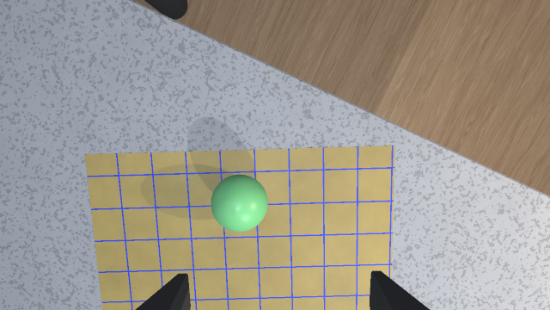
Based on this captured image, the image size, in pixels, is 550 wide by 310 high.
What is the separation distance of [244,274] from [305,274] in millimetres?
77

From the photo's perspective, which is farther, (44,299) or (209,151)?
(44,299)

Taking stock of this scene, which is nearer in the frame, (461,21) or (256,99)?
(256,99)

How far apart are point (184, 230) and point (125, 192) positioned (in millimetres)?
84

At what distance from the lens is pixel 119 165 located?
0.412 m

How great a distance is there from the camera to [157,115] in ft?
1.323

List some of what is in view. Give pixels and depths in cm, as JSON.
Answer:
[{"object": "ball", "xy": [239, 202], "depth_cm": 35.5}]

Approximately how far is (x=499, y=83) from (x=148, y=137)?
115.9cm

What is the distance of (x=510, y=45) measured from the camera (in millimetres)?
1109

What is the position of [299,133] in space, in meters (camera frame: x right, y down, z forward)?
(0.029, -0.025, 0.407)

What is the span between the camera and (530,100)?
113.6 cm

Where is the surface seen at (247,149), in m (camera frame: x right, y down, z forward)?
(-0.033, -0.007, 0.409)

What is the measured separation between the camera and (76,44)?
15.39 inches

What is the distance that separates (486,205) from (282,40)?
84.1 cm

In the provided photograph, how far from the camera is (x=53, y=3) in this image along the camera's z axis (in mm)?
384

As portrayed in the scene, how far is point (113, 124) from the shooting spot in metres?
0.405

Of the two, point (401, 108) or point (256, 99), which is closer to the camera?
point (256, 99)

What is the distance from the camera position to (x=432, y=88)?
113.0 centimetres
